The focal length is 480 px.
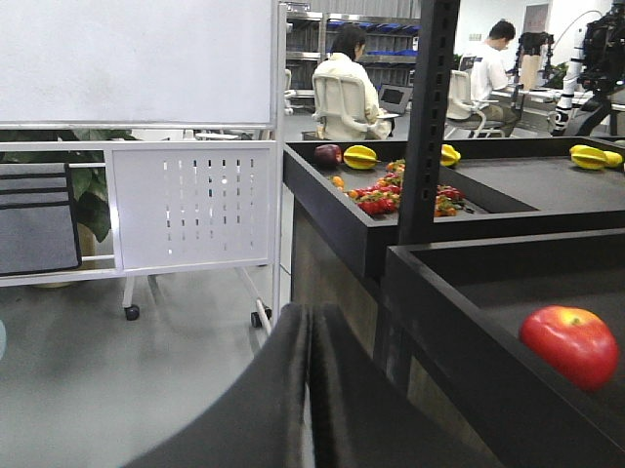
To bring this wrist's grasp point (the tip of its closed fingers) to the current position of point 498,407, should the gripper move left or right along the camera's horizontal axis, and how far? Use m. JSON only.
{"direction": "right", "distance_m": 0.219}

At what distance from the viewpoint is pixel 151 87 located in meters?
1.278

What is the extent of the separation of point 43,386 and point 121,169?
77.0cm

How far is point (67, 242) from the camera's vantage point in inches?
52.89

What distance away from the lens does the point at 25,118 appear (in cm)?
121.4

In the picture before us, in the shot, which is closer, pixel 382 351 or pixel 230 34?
pixel 382 351

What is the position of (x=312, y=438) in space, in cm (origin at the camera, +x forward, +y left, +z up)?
(11.6, -0.1, -5.2)

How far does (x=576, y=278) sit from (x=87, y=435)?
1.307m

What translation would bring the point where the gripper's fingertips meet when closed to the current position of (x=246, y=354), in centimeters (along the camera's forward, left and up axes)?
(167.6, 23.5, -46.9)

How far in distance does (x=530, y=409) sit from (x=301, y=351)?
0.518m

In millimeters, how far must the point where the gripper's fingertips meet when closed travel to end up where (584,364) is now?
525

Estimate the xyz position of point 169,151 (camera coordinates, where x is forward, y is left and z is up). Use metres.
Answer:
(1.363, 0.394, 0.190)

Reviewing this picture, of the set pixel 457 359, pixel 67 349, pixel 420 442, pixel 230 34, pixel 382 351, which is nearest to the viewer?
pixel 420 442

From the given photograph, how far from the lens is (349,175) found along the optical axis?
1.496 metres

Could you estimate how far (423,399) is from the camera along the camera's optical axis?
0.804 metres

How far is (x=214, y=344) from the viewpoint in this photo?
1.840 m

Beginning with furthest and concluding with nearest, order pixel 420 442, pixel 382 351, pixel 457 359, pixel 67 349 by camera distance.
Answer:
pixel 67 349 > pixel 382 351 > pixel 457 359 > pixel 420 442

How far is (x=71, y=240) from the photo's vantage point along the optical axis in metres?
1.342

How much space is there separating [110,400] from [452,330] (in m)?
1.247

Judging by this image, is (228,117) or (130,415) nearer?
(228,117)

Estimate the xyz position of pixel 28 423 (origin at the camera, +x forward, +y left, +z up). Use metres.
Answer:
(1.396, 0.802, -0.583)

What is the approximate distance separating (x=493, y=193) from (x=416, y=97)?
588 mm

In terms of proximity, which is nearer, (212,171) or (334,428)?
(334,428)

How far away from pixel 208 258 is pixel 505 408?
43.26 inches

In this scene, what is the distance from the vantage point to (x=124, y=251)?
142.0 cm

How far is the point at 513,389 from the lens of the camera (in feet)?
1.788

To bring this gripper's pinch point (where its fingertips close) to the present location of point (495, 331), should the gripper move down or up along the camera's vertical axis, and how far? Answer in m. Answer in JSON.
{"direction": "down", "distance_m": 0.104}
